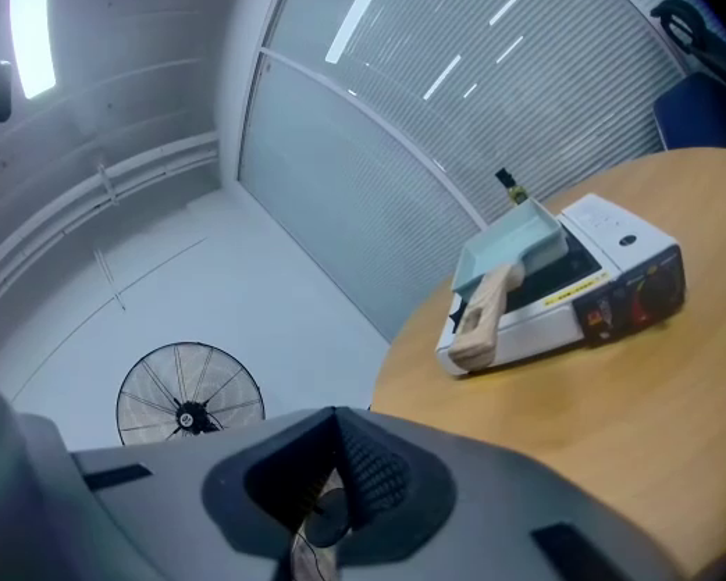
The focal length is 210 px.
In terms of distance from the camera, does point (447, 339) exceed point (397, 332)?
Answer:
no
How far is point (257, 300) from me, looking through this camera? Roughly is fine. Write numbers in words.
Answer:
one hundred forty-five centimetres
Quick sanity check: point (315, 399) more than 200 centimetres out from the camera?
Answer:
no
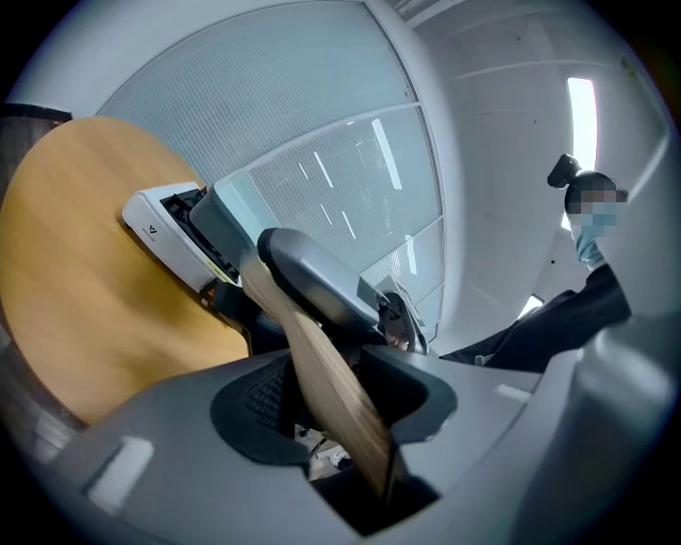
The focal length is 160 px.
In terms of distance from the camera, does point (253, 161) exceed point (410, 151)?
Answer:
no
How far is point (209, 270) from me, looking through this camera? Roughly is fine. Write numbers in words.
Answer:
twenty-four centimetres
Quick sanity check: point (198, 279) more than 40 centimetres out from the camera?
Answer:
no
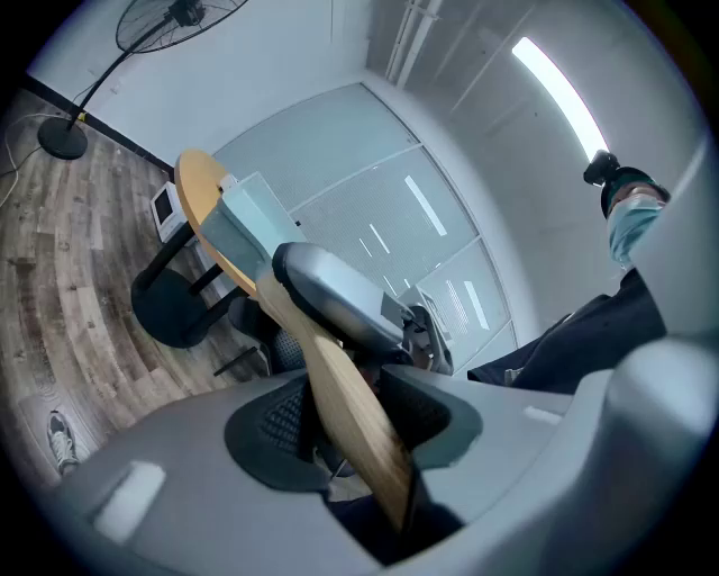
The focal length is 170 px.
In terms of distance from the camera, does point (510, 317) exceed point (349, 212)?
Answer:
yes
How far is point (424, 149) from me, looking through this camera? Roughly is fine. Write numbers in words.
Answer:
one hundred thirty-four centimetres
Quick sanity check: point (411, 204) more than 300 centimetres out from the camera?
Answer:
no
